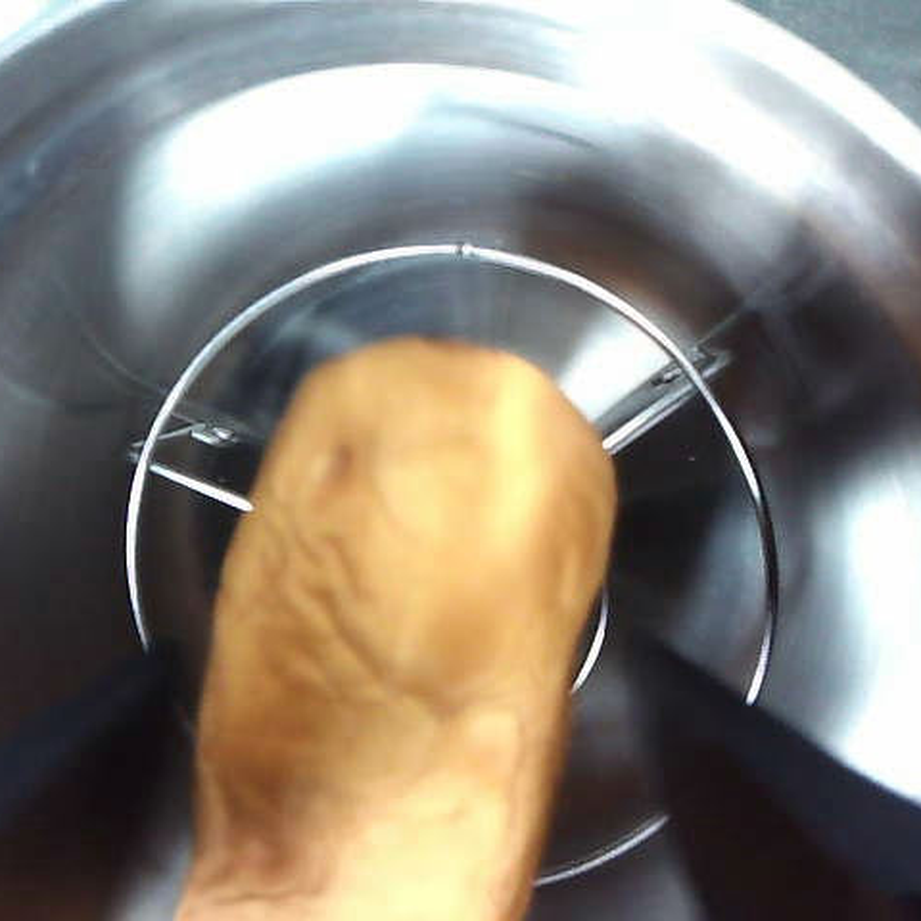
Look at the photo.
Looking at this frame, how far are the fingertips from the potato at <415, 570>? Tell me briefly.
The straight-line distance between the gripper tips and the potato at <415, 570> is 3.3 centimetres.

